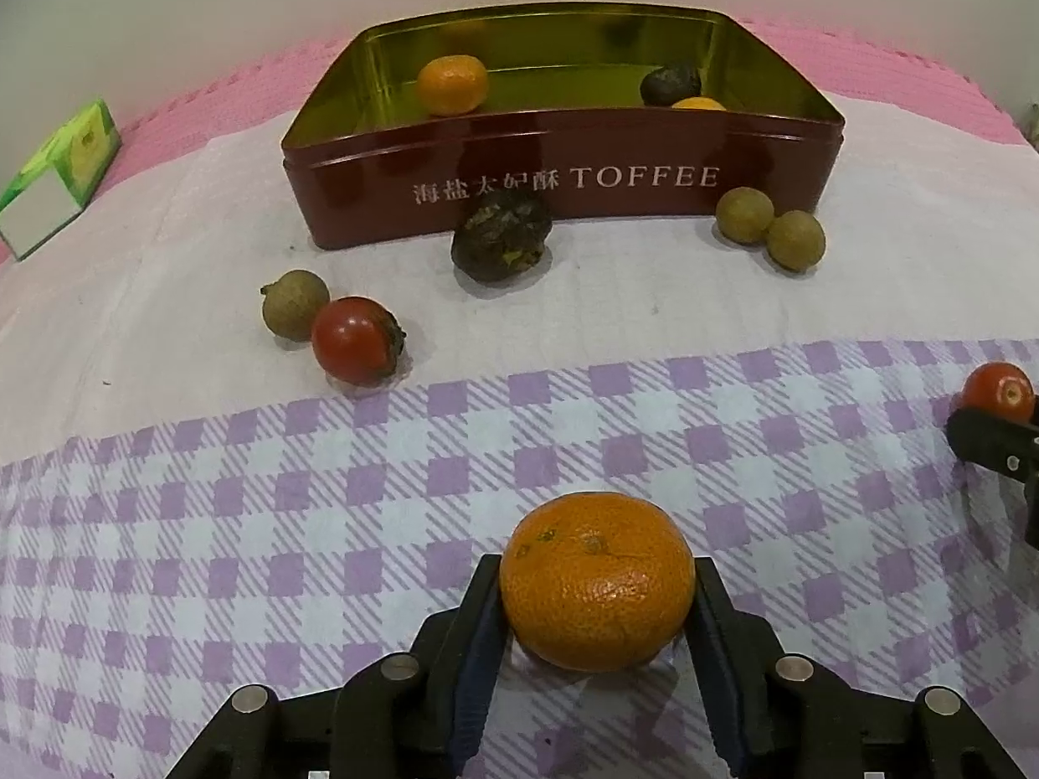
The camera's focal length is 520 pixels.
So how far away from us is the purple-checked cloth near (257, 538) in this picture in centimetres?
about 13.1 centimeters
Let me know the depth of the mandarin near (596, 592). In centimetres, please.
about 9.5 centimeters
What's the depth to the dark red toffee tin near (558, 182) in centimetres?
about 18.3 centimeters
